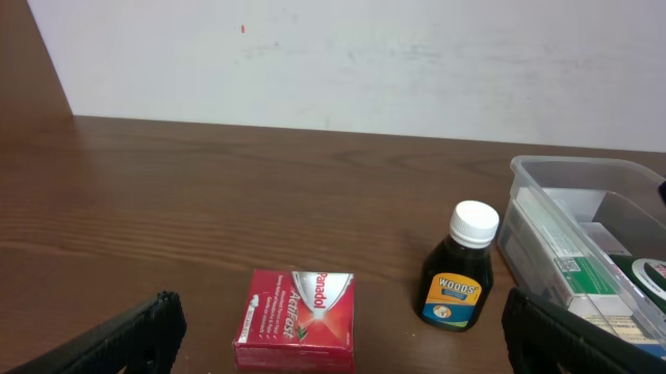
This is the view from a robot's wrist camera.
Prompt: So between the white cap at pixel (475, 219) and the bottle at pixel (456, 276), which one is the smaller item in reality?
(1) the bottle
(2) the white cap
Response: 2

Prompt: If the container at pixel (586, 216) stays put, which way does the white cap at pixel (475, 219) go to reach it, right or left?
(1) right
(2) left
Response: 1

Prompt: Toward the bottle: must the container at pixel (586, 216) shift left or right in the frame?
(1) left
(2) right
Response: 1

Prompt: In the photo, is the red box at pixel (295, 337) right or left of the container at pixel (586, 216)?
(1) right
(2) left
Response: 2

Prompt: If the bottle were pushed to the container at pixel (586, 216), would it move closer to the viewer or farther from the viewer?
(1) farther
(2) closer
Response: 1

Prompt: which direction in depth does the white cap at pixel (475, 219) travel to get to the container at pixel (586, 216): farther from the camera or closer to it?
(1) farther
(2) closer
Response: 1

